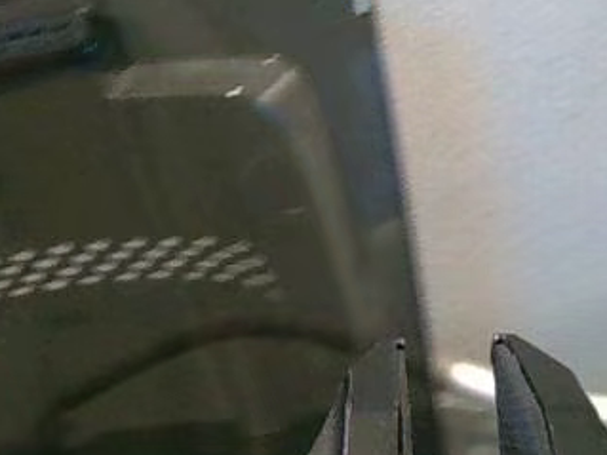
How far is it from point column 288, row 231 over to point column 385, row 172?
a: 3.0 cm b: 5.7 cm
b
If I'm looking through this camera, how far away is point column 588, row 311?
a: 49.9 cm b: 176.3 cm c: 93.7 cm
a
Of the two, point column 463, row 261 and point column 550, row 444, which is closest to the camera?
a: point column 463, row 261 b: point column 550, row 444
b
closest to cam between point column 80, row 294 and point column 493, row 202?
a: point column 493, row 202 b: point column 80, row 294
b
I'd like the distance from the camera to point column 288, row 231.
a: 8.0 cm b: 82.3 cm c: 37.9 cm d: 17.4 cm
c
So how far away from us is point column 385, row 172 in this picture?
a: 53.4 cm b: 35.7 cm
b
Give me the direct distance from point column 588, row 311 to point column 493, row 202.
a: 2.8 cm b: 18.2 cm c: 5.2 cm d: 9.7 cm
d
